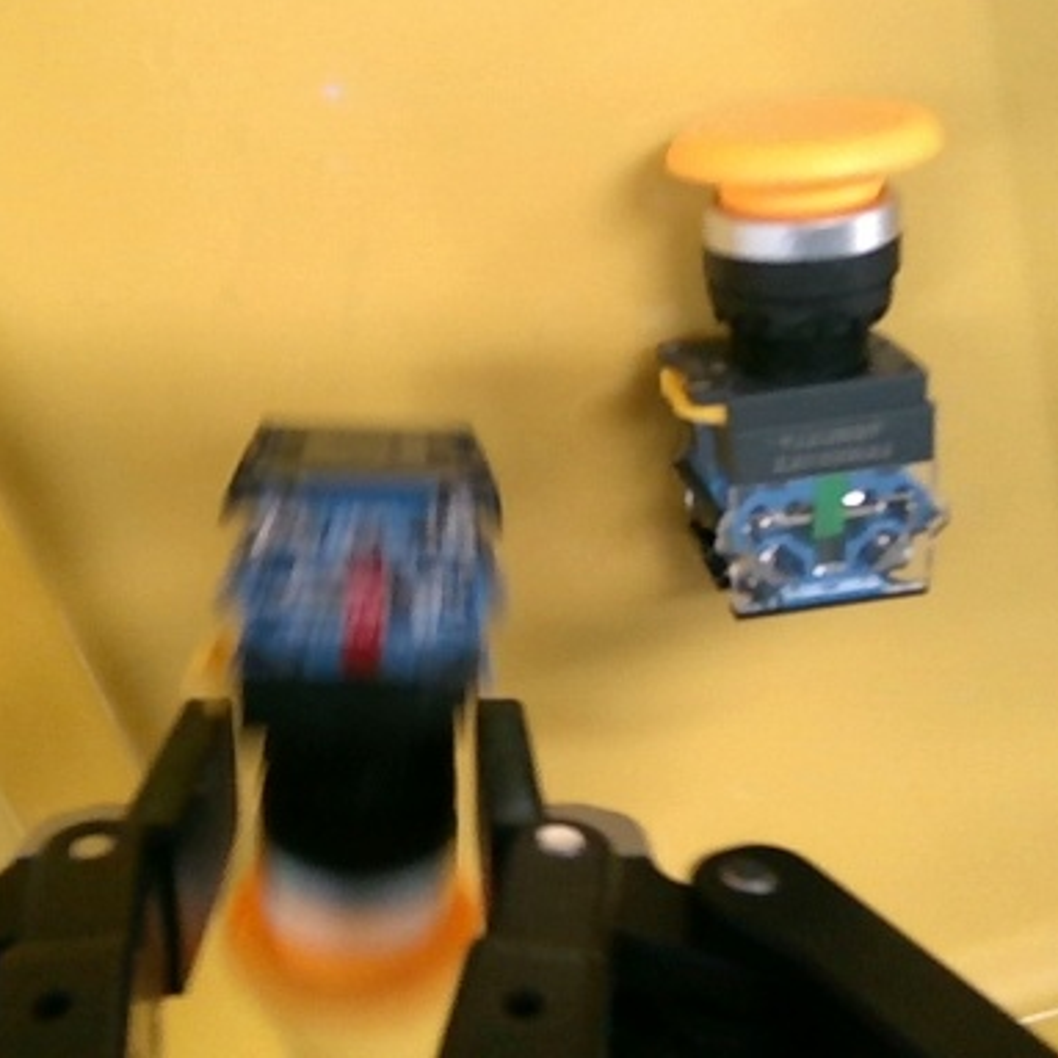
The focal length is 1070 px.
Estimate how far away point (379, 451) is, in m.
0.154
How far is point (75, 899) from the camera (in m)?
0.107
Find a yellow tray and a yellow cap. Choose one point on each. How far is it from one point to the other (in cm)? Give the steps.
Yellow tray: at (26, 111), depth ≈ 17.3 cm
Yellow cap: at (788, 158), depth ≈ 15.7 cm
Gap in the image plane ≈ 11.9 cm
Depth gap = 17.3 − 15.7 = 1.6 cm
Straight-line distance = √(gap in the image plane² + depth gap²) = √(11.9² + 1.6²) = 12.0 cm
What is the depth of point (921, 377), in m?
0.165
